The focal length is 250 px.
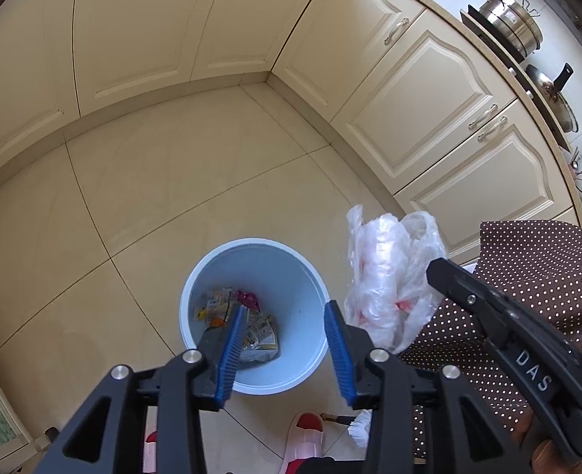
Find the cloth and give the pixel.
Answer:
(538, 267)

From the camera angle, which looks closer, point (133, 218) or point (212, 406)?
point (212, 406)

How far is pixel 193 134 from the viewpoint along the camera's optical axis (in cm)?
75.0

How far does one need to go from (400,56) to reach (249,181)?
0.688 metres

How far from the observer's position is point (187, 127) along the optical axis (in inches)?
29.51

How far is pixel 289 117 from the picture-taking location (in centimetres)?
100.6

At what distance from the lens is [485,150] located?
1.935 feet

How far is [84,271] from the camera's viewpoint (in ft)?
1.450

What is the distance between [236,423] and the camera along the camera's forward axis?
0.454m

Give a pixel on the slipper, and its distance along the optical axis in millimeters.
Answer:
(302, 444), 445 millimeters

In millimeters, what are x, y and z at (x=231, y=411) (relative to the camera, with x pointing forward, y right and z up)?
(464, -137, -408)

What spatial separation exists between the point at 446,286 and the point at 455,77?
78.7 cm

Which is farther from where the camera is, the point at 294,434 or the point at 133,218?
the point at 133,218

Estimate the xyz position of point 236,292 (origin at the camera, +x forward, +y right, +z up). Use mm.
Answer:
(542, -123, -126)

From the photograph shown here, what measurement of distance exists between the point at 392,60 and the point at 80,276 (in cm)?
113.2

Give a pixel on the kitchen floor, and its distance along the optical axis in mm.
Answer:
(161,187), 624 mm

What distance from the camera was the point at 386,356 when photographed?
0.074 meters

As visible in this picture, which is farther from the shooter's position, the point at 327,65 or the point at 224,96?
the point at 224,96

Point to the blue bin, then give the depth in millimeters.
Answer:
(306, 267), 412 millimeters

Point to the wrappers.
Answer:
(249,328)

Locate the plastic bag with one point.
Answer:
(390, 275)

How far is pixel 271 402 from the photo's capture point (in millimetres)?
512

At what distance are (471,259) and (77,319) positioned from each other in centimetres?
129.5
